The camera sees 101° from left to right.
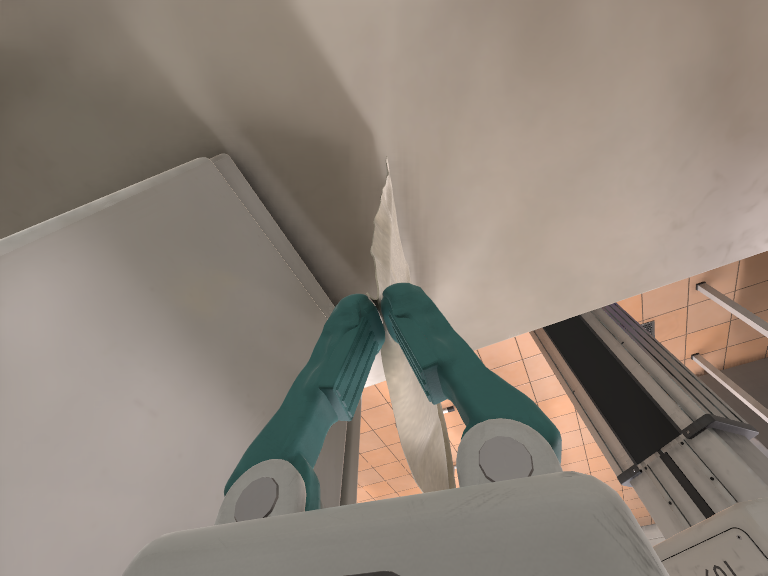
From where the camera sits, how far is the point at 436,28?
28.3cm

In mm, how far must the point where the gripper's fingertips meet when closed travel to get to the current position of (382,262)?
44

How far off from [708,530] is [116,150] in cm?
71.1

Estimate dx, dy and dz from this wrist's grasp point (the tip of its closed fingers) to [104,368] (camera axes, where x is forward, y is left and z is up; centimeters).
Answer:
(2.0, 12.5, -2.7)

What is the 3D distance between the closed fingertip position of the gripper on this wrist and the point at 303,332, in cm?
21.2

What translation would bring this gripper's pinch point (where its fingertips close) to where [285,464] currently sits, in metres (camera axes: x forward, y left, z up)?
(-0.053, 0.021, -0.030)

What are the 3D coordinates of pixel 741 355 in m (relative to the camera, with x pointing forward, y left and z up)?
(1.724, -1.936, -0.366)

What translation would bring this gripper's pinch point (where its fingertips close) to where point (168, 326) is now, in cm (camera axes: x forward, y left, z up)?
(5.8, 12.2, -1.3)

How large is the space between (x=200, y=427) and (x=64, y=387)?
66 millimetres

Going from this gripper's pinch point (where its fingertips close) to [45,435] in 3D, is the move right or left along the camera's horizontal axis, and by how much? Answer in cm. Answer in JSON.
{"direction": "left", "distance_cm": 12.4}

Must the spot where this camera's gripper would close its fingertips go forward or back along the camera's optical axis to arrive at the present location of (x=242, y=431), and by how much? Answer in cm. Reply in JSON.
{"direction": "forward", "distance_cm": 7.8}

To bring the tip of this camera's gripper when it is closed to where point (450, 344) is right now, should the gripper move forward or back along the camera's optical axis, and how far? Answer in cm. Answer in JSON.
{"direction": "back", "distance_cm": 3.5}

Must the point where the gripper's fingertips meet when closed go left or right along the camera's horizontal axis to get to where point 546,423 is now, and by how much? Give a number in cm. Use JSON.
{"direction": "right", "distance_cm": 3.3}

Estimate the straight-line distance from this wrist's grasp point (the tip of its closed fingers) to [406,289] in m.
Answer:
0.019

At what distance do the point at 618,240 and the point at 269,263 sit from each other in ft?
1.363

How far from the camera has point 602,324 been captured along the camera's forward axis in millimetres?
783

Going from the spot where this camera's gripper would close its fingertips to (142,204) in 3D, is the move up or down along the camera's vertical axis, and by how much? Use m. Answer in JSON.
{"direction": "up", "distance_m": 0.060}

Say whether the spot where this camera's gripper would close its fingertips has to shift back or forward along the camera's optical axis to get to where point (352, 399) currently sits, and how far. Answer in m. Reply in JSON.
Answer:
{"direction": "back", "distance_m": 0.027}

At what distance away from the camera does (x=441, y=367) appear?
0.272 ft

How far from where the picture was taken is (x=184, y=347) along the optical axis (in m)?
0.185
